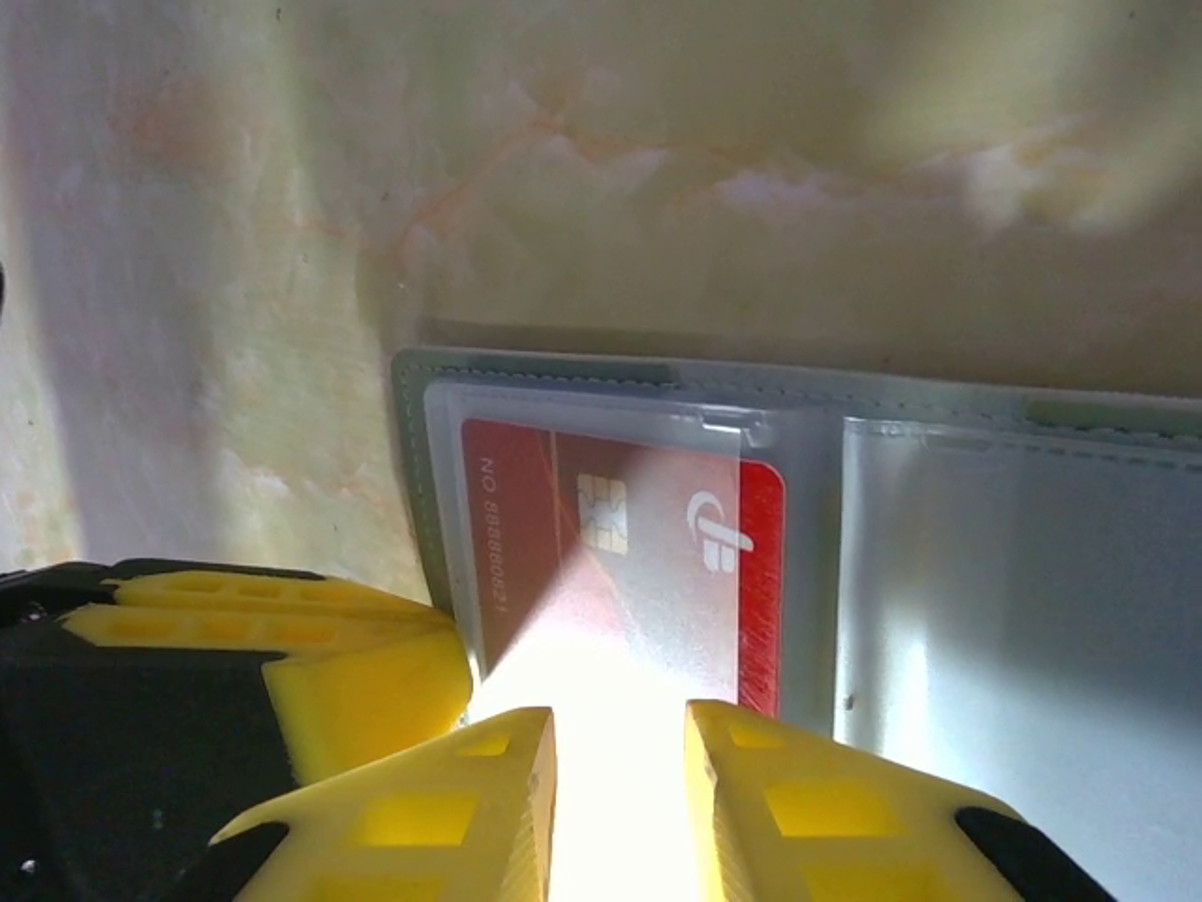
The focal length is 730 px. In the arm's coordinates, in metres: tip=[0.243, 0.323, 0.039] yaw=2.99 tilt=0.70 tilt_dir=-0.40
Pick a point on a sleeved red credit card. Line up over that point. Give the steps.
Sleeved red credit card: pixel (620, 545)
Spot straight below the gripper: (701, 672)
Offset right in the image ≈ -0.014 m
Offset up in the image ≈ 0.017 m
Image right, in the arm's axes = (cos(yaw), sin(yaw)) = (cos(2.99), sin(2.99)) = (-0.989, 0.151)
Image up, in the arm's axes = (-sin(yaw), cos(yaw)) = (-0.151, -0.989)
Move = offset right * image right + offset up * image up = -0.014 * (-0.989, 0.151) + 0.017 * (-0.151, -0.989) = (0.011, -0.019) m
Goal = tip + move = (0.243, 0.323) + (0.011, -0.019) = (0.254, 0.304) m
Distance to move = sqrt(0.011^2 + (-0.019)^2) = 0.022 m
Lined up before the move (within 0.02 m)? 0.022 >= 0.02, so no
